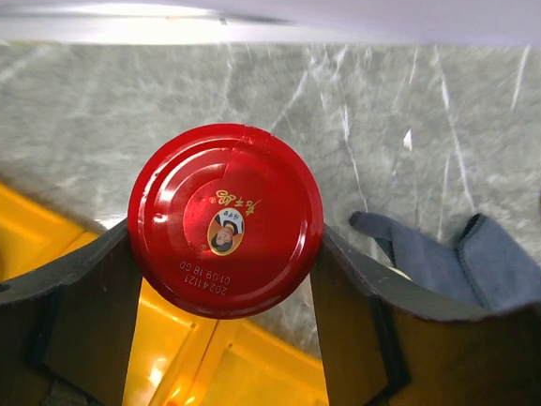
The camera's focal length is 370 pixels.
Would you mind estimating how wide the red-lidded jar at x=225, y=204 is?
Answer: 0.064 m
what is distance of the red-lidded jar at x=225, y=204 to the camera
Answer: 0.120 m
